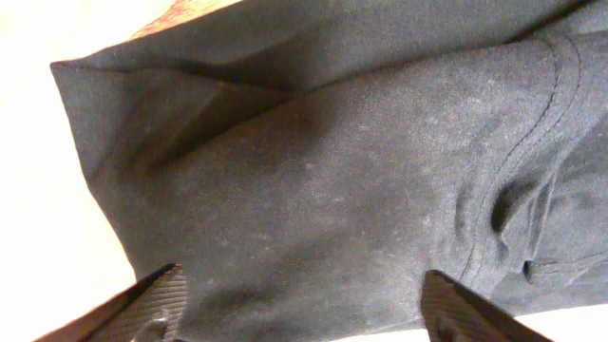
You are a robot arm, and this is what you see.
- the surface at (269, 300) distance from lens: 6.2 inches
- the surface at (510, 95) depth estimate: 4.6 inches
- the surface at (303, 113) depth from viewpoint: 4.9 inches
- the surface at (225, 46) camera range: 5.2 inches
- depth reading for the surface at (270, 220): 5.3 inches
